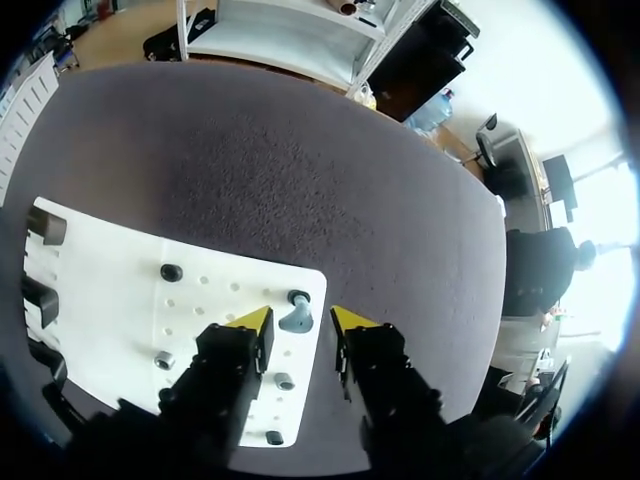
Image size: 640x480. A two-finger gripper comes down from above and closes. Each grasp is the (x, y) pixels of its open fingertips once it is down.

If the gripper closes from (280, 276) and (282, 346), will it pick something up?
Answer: Yes

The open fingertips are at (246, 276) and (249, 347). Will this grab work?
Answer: No

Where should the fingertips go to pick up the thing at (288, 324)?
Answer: [[262, 284], [316, 338]]

